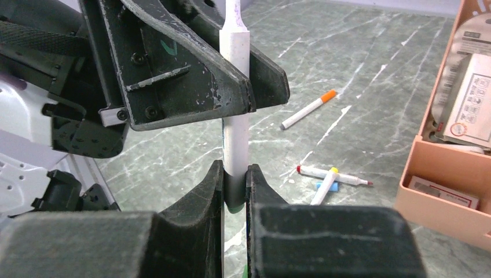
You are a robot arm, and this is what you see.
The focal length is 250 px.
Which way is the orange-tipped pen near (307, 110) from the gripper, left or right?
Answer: Right.
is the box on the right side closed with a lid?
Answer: No, it's open.
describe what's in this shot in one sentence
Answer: A wrist camera view of black gripper fingers and another black gripper both holding a white marker upright above a gray marble-look surface, with a few other markers lying around and an open orange-brown box on the right.
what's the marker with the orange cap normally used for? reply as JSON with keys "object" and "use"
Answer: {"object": "marker", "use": "writing or drawing"}
